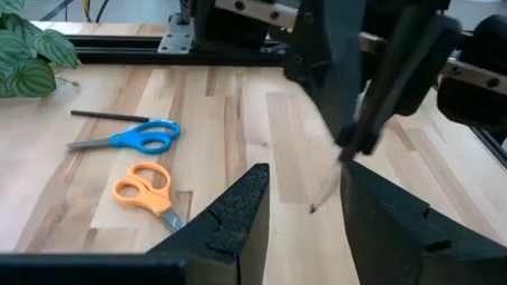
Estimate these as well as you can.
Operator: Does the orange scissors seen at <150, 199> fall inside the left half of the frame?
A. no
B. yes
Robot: B
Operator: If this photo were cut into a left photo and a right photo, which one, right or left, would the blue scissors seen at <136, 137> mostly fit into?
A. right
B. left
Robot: B
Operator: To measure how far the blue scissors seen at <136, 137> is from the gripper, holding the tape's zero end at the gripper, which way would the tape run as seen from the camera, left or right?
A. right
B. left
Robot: B
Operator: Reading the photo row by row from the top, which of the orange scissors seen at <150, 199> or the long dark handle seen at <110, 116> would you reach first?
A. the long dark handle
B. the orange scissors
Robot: A
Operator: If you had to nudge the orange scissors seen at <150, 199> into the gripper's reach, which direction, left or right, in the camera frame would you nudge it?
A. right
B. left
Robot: A
